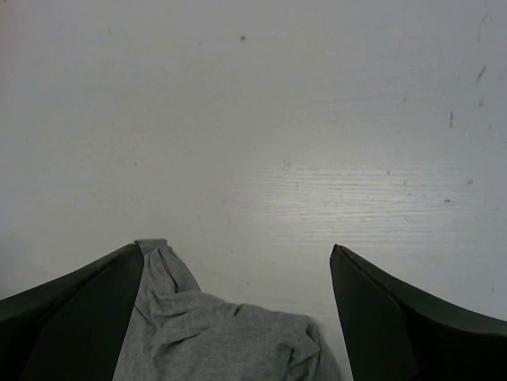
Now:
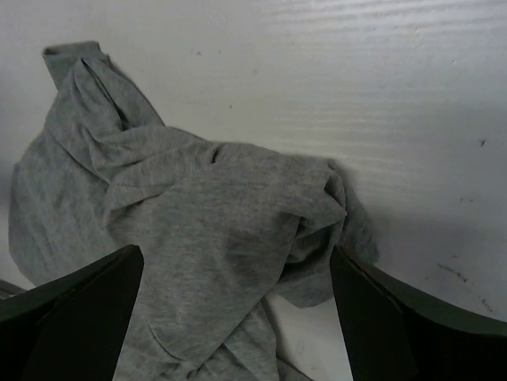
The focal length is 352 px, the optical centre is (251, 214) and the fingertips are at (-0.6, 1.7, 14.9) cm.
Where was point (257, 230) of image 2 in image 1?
[264, 355]
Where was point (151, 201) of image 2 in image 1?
[191, 339]
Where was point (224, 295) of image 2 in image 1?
out of view
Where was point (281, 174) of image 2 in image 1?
[280, 322]
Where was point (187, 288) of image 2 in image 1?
out of view
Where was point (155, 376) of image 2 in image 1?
out of view
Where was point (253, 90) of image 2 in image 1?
[263, 274]
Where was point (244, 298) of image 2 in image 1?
out of view
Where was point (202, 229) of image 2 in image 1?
[224, 362]
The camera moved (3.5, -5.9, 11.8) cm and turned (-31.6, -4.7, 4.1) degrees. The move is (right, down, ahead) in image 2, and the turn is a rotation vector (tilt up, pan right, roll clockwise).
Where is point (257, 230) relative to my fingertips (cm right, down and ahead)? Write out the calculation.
In image 1: (264, 355)
Lens distortion: small
Without the rotation = (264, 355) rotated by (31.6, 4.7, -4.1) degrees = (295, 151)
Disparity in y = 151 - 230 = -79 px
Pixels from centre = 151 - 214 = -63 px
Depth = (focal length × move down - pixels from centre × move ahead) / disparity = (352 × (-5.9) - (-63) × 11.8) / (-79) = (-2076.8 - (-743.4)) / (-79) = -1333.4 / (-79) = 16.9 cm
Right of the camera = (x - centre x) × depth / focal length = (257 - 251) × 16.9 / 352 = 0.3 cm
Down from the camera = (y - centre y) × depth / focal length = (230 - 214) × 16.9 / 352 = 0.8 cm
From the fingertips = (right, down, depth) - fingertips = (0.3, 0.8, 16.9) - (-0.6, 1.7, 14.9) = (0.9, -0.9, 2.0) cm
Between the fingers? no
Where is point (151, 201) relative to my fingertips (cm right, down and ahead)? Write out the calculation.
In image 1: (191, 339)
Lens distortion: small
Without the rotation = (191, 339) rotated by (31.6, 4.7, -4.1) degrees = (225, 141)
Disparity in x = 225 - 151 = 74 px
Pixels from centre = 225 - 251 = -26 px
Depth = (focal length × move right - pixels from centre × move ahead) / disparity = (352 × 3.5 - (-26) × 11.8) / 74 = (1232 - (-306.8)) / 74 = 1538.8 / 74 = 20.8 cm
Right of the camera = (x - centre x) × depth / focal length = (151 - 251) × 20.8 / 352 = -5.9 cm
Down from the camera = (y - centre y) × depth / focal length = (201 - 214) × 20.8 / 352 = -0.8 cm
From the fingertips = (right, down, depth) - fingertips = (-5.9, -0.8, 20.8) - (-0.6, 1.7, 14.9) = (-5.3, -2.5, 5.9) cm
Between the fingers? no
